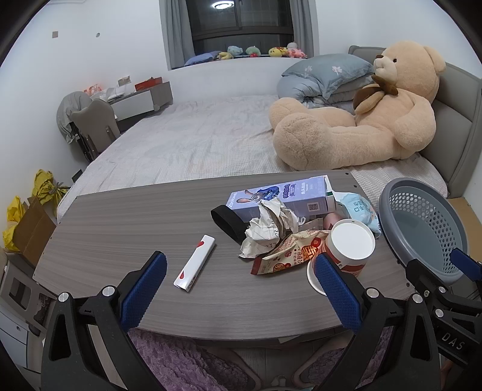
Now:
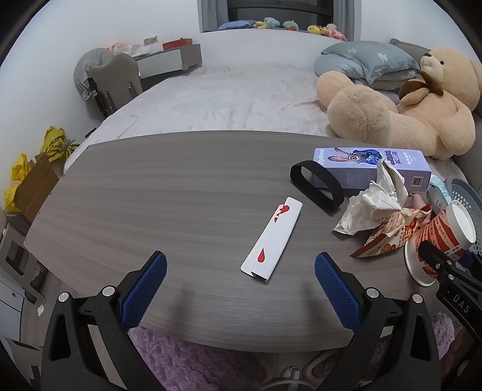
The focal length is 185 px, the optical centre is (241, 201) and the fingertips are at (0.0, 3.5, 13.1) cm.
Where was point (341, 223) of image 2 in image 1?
[242, 250]
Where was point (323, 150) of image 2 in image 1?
[236, 194]
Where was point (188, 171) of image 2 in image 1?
[146, 220]
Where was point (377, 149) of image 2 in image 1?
[281, 184]
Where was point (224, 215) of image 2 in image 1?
[167, 250]
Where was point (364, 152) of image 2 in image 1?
[266, 190]
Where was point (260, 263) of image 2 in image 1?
[181, 280]
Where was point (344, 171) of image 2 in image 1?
[246, 210]
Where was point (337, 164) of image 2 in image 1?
[241, 205]
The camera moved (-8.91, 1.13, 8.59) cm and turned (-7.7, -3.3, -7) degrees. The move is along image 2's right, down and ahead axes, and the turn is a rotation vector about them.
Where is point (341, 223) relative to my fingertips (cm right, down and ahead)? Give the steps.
Match in image 1: (242, 250)
Lens distortion: too large to triangulate
Depth by eye ≈ 16.4 cm
Right of the camera ≈ 10.0 cm
Down from the camera ≈ 2.1 cm
Offset = (right, down, depth) - fingertips = (10.0, 2.1, 16.4) - (0.0, 3.5, 13.1) = (10.0, -1.4, 3.3) cm
Would the fingertips close on that exact spot? no
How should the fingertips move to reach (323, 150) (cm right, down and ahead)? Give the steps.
Match in image 1: (236, 194)
Lens distortion: too large to triangulate
Depth by eye ≈ 20.7 cm
Right of the camera ≈ 10.2 cm
Down from the camera ≈ -6.3 cm
Offset = (right, down, depth) - fingertips = (10.2, -6.3, 20.7) - (0.0, 3.5, 13.1) = (10.2, -9.8, 7.6) cm
Would the fingertips close on that exact spot? no
